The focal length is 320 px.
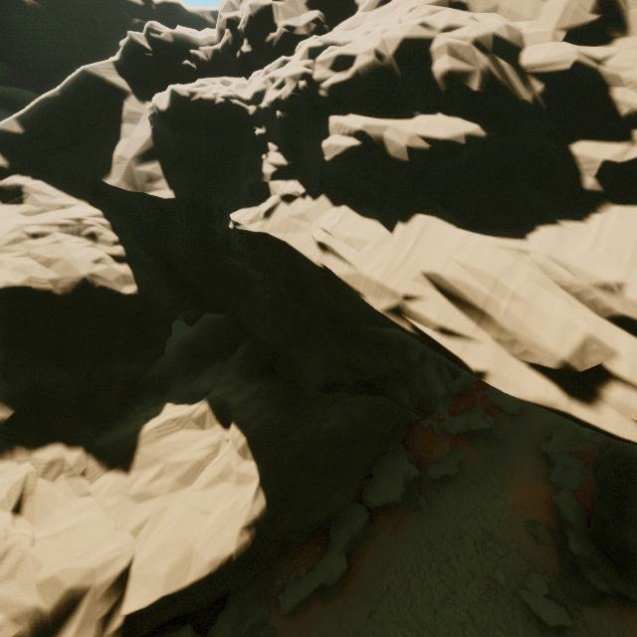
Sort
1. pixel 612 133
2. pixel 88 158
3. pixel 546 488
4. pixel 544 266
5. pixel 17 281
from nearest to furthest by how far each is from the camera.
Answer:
pixel 544 266, pixel 612 133, pixel 17 281, pixel 88 158, pixel 546 488

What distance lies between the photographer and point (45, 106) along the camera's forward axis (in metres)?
17.5

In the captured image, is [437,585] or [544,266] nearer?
[544,266]

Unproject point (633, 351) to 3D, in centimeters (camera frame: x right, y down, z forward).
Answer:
(632, 67, 639)

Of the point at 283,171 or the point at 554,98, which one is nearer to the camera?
the point at 554,98

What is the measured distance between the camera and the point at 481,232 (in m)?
9.12

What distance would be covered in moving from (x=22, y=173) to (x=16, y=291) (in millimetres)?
7807

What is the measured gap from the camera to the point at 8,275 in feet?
41.6

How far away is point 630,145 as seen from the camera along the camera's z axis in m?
8.76

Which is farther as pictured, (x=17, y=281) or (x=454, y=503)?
(x=454, y=503)

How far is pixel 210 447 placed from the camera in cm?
1310

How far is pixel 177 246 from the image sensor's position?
17297 mm

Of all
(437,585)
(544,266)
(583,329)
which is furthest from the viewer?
(437,585)

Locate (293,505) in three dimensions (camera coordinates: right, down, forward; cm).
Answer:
(-105, 774, 1320)

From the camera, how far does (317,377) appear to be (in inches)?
536

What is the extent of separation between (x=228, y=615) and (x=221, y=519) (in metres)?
4.10

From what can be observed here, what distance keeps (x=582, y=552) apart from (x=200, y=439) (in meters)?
18.9

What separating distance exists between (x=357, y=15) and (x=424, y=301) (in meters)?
17.4

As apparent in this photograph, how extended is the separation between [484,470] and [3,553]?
2349 centimetres

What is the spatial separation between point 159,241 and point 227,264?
4073 millimetres

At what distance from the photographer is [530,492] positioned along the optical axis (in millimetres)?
19125

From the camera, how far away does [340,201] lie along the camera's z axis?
12.2 metres

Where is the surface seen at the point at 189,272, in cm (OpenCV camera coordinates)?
(-744, -267, 1839)
